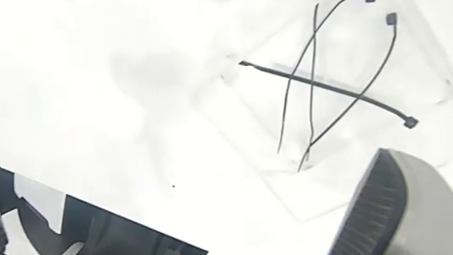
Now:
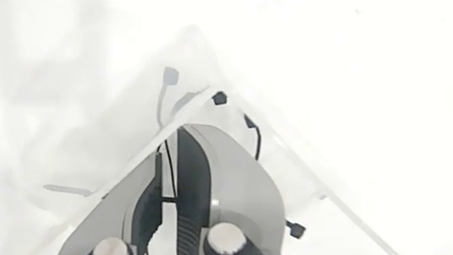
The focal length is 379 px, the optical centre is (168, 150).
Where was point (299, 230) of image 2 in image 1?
[414, 123]
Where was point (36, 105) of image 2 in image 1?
out of view
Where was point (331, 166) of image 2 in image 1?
out of view
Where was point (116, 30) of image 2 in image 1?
out of view
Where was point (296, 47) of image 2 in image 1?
out of view
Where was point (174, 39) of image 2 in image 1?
out of view
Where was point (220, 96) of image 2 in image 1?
out of view
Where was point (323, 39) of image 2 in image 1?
out of view
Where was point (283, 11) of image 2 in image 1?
out of view
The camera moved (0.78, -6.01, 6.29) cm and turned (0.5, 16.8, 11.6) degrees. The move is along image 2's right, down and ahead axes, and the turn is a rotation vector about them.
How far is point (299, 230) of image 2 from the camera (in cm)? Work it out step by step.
Same point in image 1: (414, 123)
Lens distortion: small
With the camera's turn undone = (414, 123) rotated by (-0.5, -16.8, -11.6) degrees = (270, 97)
Disparity in y = 97 - 230 = -133 px
Pixels from centre = 97 - 150 = -53 px
Depth = (focal length × move down - pixels from centre × move ahead) / disparity = (379 × (-6.01) - (-53) × 6.29) / (-133) = (-2277.79 - (-333.37)) / (-133) = -1944.42 / (-133) = 14.6 cm
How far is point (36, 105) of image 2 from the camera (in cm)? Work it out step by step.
Same point in image 1: out of view, so can't triangulate
Estimated depth ≈ 12.1 cm
